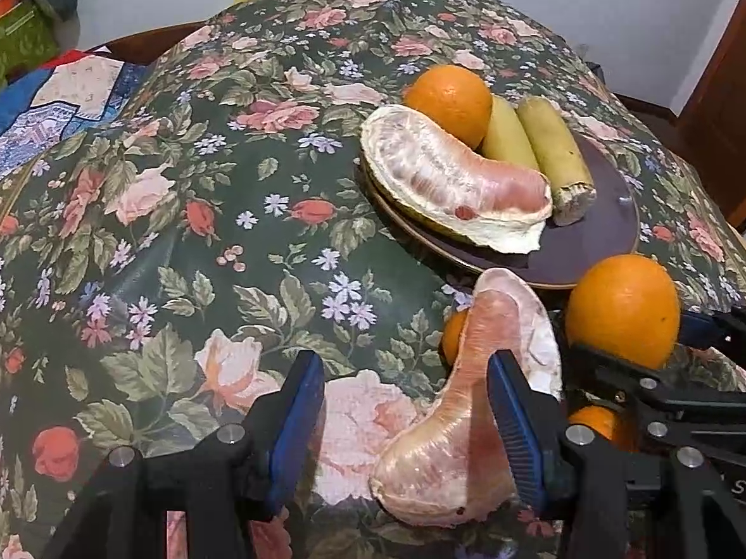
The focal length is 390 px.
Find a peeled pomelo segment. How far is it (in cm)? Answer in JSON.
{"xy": [496, 205], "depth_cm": 19.9}
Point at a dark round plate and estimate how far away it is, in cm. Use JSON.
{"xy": [608, 231], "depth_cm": 23.6}
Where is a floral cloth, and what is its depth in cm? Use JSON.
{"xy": [144, 279], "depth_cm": 15.1}
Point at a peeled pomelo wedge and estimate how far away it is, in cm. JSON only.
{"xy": [443, 473], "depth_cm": 11.7}
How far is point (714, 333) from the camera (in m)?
0.155
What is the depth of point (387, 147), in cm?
20.5
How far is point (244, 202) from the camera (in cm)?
20.2
